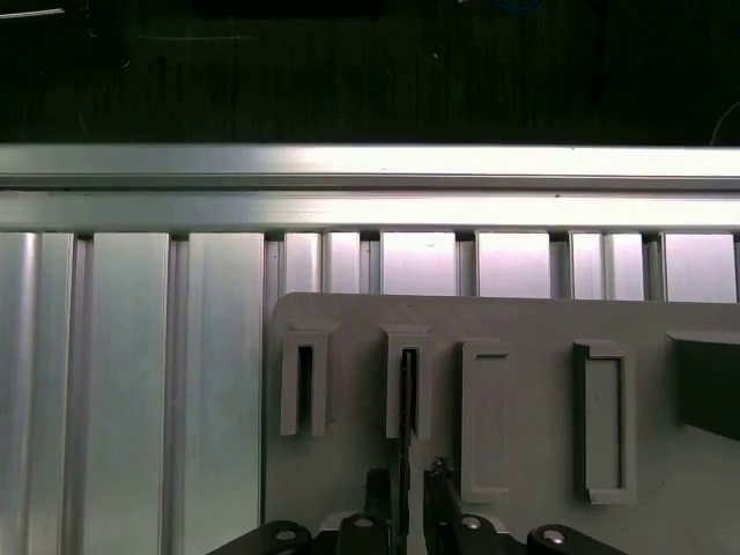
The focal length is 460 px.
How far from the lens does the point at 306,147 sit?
19.0 centimetres

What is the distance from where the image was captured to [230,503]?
0.595ft

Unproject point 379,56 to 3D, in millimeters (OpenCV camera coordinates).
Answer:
(26, -508, 1017)

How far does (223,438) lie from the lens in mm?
182

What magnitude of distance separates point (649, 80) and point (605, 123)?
14.6 centimetres

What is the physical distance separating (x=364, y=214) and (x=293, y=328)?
0.06 meters

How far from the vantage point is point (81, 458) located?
182 millimetres

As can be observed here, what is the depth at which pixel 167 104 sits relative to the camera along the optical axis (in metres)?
0.99

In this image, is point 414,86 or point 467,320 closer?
point 467,320

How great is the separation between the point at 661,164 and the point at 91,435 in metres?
0.26

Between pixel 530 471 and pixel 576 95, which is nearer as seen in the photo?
pixel 530 471

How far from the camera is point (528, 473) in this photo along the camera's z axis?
0.587 ft

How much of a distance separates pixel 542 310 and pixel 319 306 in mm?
89

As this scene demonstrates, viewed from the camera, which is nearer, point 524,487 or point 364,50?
point 524,487

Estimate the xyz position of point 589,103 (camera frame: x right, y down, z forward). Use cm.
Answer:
(49.2, -40.2, 101.2)

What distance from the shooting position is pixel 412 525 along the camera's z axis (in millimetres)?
176

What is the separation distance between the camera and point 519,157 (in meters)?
0.19

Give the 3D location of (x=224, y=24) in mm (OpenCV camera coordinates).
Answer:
(-320, -579, 1014)

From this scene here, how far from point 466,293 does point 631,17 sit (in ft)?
3.87

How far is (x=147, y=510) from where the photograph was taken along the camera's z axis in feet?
0.59

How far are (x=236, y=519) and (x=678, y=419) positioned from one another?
18.1 centimetres
